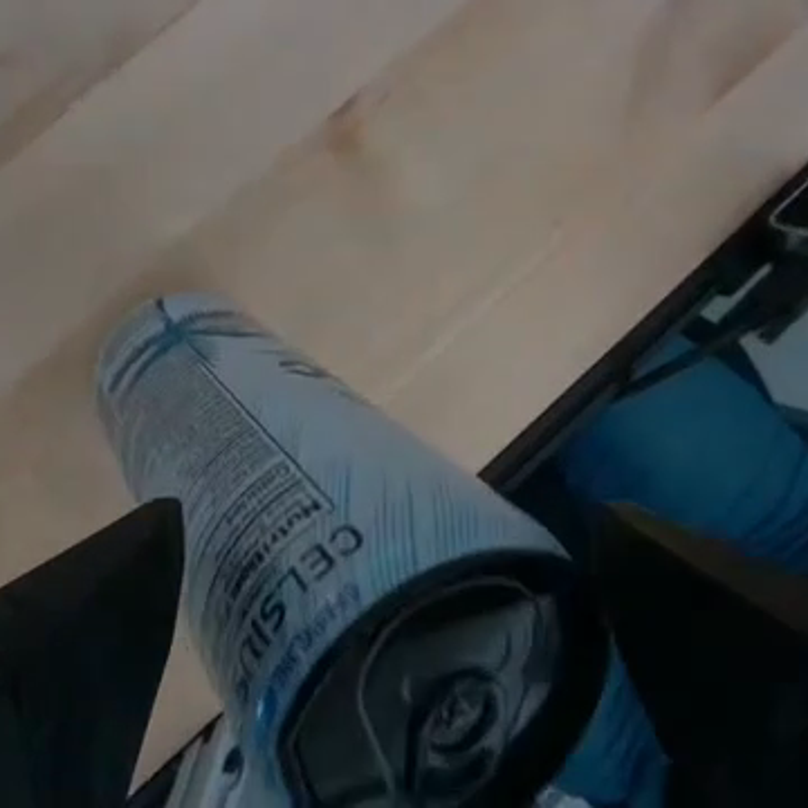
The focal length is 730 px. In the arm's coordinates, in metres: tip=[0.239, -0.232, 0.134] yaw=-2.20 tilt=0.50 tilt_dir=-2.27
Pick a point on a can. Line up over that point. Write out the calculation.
Can: pixel (400, 640)
Going straight down, the gripper lands at: (404, 538)
Offset right in the image ≈ -0.007 m
Offset up in the image ≈ -0.010 m
Image right, in the arm's axes = (cos(yaw), sin(yaw)) = (cos(-2.20), sin(-2.20)) = (-0.589, -0.808)
Image up, in the arm's axes = (-sin(yaw), cos(yaw)) = (0.808, -0.589)
Move = offset right × image right + offset up × image up = -0.007 × (-0.589, -0.808) + (-0.010) × (0.808, -0.589) = (-0.004, 0.012) m
Target = tip + move = (0.239, -0.232) + (-0.004, 0.012) = (0.235, -0.220) m
Length of the move = √((-0.004)² + 0.012²) = 0.013 m
Lined up already (within 0.02 m)? 0.013 < 0.02, so yes
